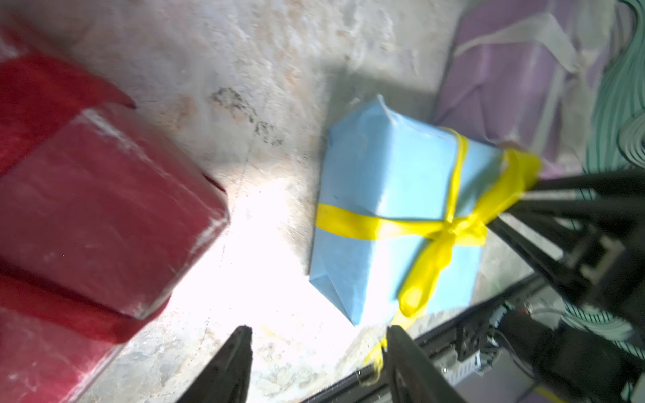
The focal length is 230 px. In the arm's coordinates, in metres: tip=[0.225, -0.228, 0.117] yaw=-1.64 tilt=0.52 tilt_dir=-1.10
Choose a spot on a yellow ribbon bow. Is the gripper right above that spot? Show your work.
Yellow ribbon bow: pixel (448, 232)
Going straight down, the gripper lands at: (260, 242)
Offset right in the picture ≈ 0.120 m
Offset up in the picture ≈ 0.016 m
Picture right, in the arm's axes = (cos(yaw), sin(yaw)) = (cos(-1.64), sin(-1.64)) = (-0.069, -0.998)
Picture up, in the arm's axes = (-sin(yaw), cos(yaw)) = (0.998, -0.069)
Move = offset right × picture right + offset up × picture up = 0.120 × (-0.069, -0.998) + 0.016 × (0.998, -0.069) = (0.008, -0.121) m
New position = tip + move = (0.225, -0.228) + (0.008, -0.121) = (0.233, -0.349) m
Distance to move = √(0.008² + (-0.121)²) = 0.121 m
Lined up (within 0.02 m)? 0.121 ≥ 0.02, so no
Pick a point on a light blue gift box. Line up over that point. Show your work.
Light blue gift box: pixel (390, 157)
Going straight down, the gripper lands at: (260, 242)
Offset right in the picture ≈ 0.066 m
Offset up in the picture ≈ 0.068 m
Picture right, in the arm's axes = (cos(yaw), sin(yaw)) = (cos(-1.64), sin(-1.64)) = (-0.069, -0.998)
Picture up, in the arm's axes = (-sin(yaw), cos(yaw)) = (0.998, -0.069)
Move = offset right × picture right + offset up × picture up = 0.066 × (-0.069, -0.998) + 0.068 × (0.998, -0.069) = (0.063, -0.071) m
New position = tip + move = (0.225, -0.228) + (0.063, -0.071) = (0.288, -0.299) m
Distance to move = √(0.063² + (-0.071)²) = 0.095 m
Lined up before the move (within 0.02 m)? 0.095 ≥ 0.02, so no
